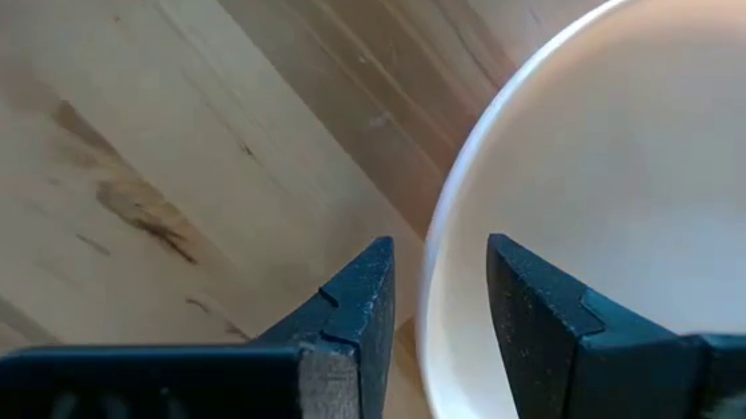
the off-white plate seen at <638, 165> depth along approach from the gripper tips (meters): 0.035
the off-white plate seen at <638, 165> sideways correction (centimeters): right by 6.5
